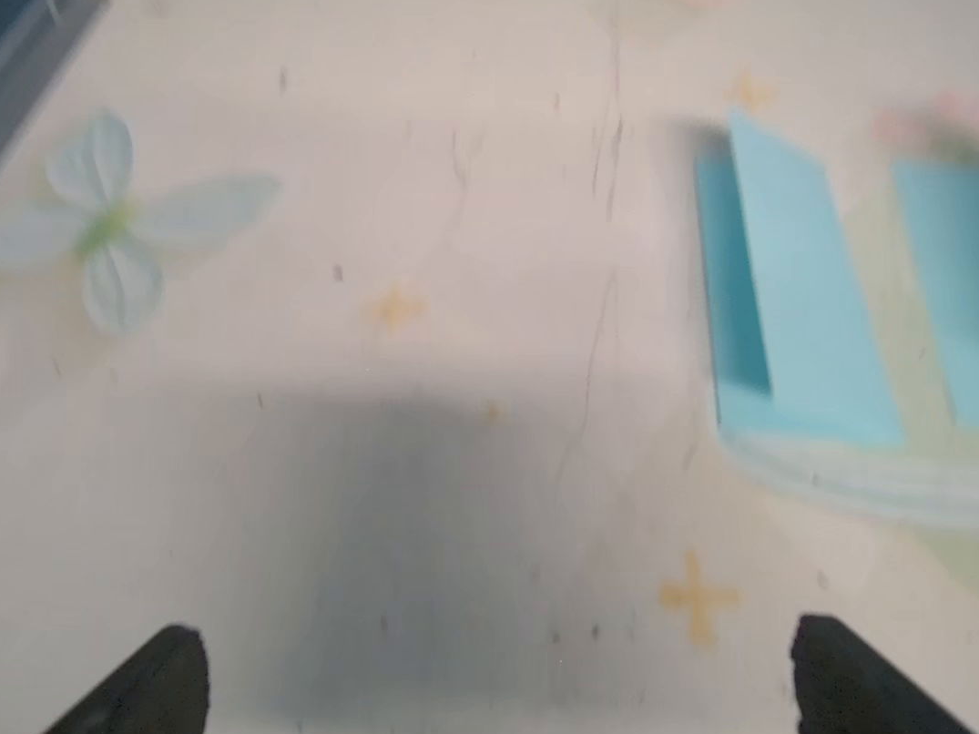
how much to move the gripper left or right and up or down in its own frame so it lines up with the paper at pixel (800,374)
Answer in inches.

4.3 in to the right, then 1.5 in down.

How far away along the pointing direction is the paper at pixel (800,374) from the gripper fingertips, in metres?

0.119 m.

